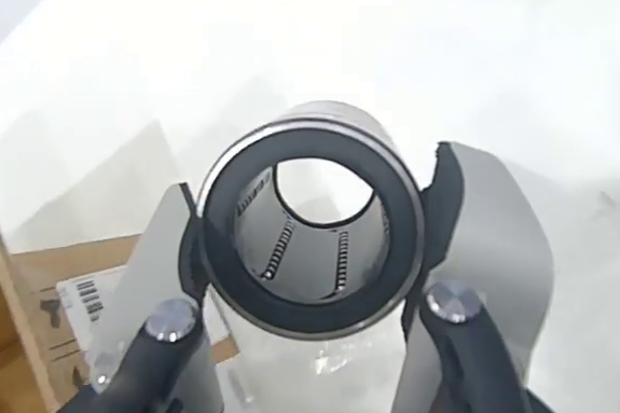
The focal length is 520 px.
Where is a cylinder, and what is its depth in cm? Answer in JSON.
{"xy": [304, 273], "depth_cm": 12.3}
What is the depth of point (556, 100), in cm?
30.2
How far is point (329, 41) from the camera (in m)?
0.363
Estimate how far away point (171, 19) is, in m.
0.420
